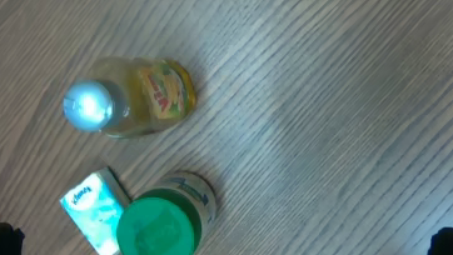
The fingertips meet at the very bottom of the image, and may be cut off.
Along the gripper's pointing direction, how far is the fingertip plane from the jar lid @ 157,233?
Looks like 7.0 in.
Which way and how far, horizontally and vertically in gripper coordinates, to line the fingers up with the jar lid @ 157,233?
Move 2.5 in to the left and 6.4 in down.
